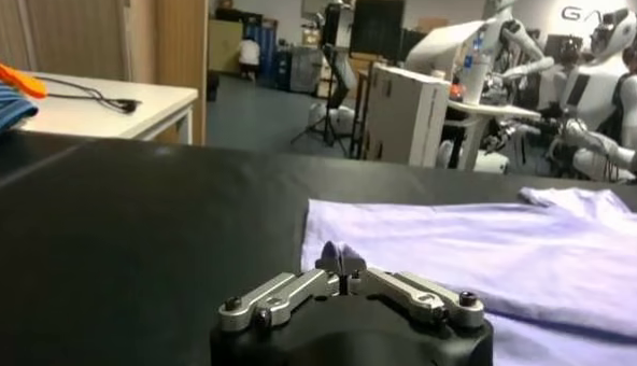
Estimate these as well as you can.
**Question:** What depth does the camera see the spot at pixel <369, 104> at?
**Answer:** 191.2 centimeters.

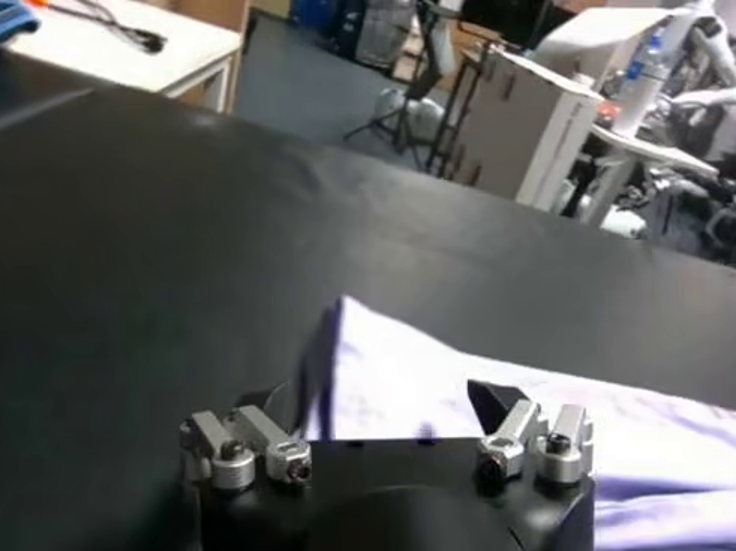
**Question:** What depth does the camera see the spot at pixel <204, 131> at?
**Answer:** 51.6 centimeters.

